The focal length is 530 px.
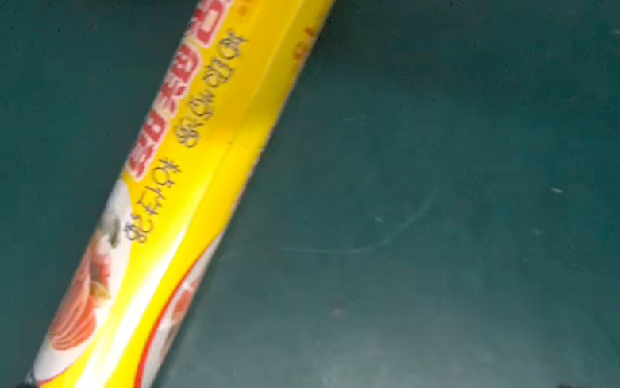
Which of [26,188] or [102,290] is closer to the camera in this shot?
[102,290]

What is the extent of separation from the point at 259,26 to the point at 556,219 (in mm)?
120

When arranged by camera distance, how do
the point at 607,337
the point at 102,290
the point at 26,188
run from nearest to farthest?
the point at 102,290
the point at 607,337
the point at 26,188

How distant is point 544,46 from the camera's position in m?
0.183

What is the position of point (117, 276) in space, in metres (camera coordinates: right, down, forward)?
(-0.060, 0.023, 0.170)

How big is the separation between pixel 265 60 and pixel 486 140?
84mm

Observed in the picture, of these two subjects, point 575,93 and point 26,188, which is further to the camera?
point 26,188

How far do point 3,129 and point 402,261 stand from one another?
0.545 ft

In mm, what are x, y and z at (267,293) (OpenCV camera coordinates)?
(-16, 33, 204)

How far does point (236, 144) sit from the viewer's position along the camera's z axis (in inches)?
6.49

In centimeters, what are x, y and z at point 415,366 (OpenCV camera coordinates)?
(3.8, 5.6, 20.1)

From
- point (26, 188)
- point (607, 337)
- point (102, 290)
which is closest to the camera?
point (102, 290)

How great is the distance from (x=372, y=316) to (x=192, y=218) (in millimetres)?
75

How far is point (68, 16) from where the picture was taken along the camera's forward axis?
0.681ft

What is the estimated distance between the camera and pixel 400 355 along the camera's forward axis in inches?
7.92

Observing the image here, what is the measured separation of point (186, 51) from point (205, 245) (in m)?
0.058

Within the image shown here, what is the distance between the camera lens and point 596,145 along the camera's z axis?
186 mm

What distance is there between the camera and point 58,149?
0.214 metres

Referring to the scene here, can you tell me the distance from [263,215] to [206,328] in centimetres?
4.6

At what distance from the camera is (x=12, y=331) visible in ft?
0.734

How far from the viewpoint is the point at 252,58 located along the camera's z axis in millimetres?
158

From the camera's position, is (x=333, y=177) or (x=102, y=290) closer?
(x=102, y=290)

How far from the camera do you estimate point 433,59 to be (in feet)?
0.617
